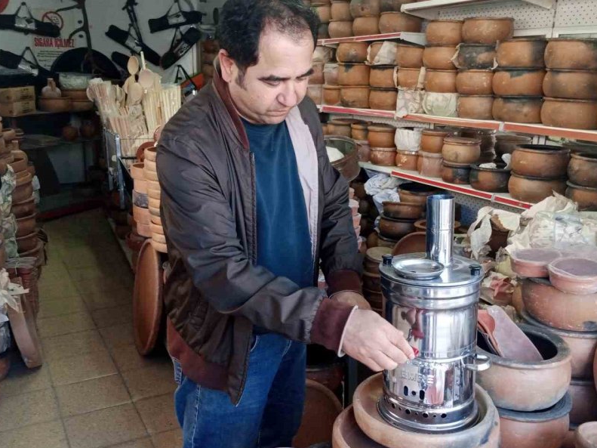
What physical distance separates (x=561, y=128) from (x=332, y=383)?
5.58 ft

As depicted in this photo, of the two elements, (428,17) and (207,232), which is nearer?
(207,232)

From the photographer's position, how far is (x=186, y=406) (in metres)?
1.64

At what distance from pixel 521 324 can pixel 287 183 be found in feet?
2.65

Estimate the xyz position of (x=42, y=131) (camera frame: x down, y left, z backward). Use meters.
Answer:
(-1.31, 3.61, -8.26)

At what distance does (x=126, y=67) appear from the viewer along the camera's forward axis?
923cm

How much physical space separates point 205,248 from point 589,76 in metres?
2.27

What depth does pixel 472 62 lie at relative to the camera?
3357mm

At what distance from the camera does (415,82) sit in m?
3.90

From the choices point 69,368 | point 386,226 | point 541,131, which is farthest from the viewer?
point 386,226

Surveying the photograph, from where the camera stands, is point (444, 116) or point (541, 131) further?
point (444, 116)

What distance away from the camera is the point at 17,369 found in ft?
11.3

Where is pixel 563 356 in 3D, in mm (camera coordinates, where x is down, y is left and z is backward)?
(343, -688, -1457)

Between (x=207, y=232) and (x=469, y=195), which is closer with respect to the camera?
(x=207, y=232)

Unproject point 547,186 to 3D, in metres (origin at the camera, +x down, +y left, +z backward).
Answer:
(-0.19, -1.29, -2.91)

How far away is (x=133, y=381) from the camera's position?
3.29 m

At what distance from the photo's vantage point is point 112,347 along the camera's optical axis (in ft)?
12.1

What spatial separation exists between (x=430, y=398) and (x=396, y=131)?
3.30 m

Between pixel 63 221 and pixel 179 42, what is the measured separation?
4.06 metres

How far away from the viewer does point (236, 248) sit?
4.32 ft

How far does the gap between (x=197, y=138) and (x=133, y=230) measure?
312 centimetres

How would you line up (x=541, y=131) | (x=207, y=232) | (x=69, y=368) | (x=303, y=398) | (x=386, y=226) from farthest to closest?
1. (x=386, y=226)
2. (x=69, y=368)
3. (x=541, y=131)
4. (x=303, y=398)
5. (x=207, y=232)

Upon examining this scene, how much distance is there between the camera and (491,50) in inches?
130
